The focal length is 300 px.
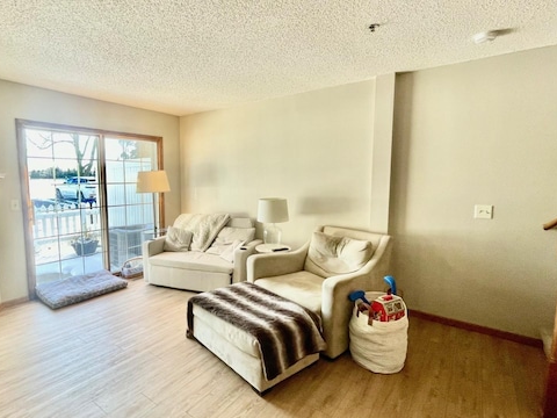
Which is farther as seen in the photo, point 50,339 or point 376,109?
point 376,109

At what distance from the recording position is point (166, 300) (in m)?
3.30

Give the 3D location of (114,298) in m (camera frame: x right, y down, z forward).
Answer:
(-1.87, 1.02, 3.25)

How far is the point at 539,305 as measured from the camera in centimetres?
270

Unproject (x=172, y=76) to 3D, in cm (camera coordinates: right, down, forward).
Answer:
(-104, -129, 285)

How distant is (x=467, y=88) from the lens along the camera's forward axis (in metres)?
2.81

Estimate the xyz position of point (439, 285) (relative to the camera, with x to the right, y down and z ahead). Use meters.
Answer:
(1.50, 0.72, 3.04)

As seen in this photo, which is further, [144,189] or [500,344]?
[144,189]

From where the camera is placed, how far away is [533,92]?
103 inches

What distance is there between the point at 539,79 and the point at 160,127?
4258 millimetres

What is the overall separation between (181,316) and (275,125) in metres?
2.48

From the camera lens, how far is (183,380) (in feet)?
6.62

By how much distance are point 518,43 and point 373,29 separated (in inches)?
47.7

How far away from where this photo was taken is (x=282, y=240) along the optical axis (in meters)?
3.90

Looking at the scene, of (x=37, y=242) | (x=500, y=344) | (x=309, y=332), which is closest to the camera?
(x=309, y=332)

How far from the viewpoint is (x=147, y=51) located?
7.45ft

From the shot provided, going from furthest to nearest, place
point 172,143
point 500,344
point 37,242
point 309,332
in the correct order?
point 172,143 > point 37,242 > point 500,344 > point 309,332

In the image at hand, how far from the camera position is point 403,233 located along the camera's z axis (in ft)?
10.4

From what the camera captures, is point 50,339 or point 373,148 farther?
point 373,148

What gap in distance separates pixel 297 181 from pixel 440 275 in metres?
1.76

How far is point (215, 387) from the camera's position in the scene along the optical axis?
6.50ft

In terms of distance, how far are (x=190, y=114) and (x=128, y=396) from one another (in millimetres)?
3879

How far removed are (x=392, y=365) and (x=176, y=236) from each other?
113 inches
